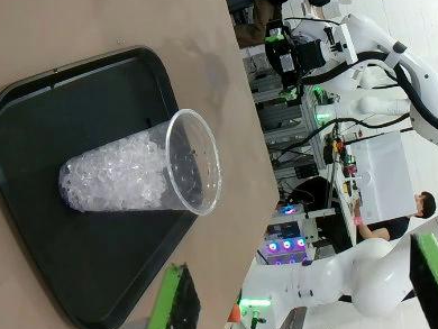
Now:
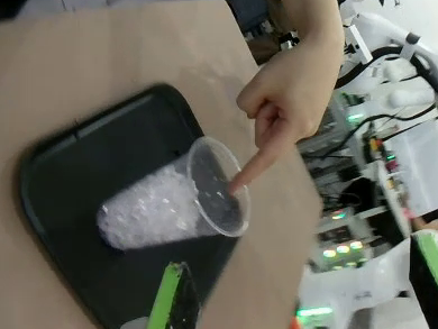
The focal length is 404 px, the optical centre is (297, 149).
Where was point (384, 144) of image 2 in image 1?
[346, 148]
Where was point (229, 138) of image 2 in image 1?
[200, 116]
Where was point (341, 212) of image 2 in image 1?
[291, 208]
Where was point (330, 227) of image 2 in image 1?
[280, 221]
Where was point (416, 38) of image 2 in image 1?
[402, 48]
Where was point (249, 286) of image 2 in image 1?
[199, 268]
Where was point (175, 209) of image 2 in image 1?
[143, 177]
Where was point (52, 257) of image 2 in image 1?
[9, 209]
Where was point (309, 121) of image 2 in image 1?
moved
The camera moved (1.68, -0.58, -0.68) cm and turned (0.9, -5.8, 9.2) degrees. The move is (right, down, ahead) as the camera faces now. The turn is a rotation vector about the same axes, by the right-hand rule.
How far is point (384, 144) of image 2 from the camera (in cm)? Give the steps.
In image 1: (346, 148)
Lens distortion: small
Without the rotation = (346, 148) rotated by (-0.9, 5.8, -9.2) degrees = (388, 143)
Shift in x = 388 - 384 = 4 px, too small to triangulate
Depth ≈ 296.9 cm
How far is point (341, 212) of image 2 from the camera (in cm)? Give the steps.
In image 1: (291, 208)
Lens distortion: small
Without the rotation = (291, 208) rotated by (-0.9, 5.8, -9.2) degrees = (342, 212)
Shift in x = 342 - 341 = 1 px, too small to triangulate
Depth ≈ 295.2 cm
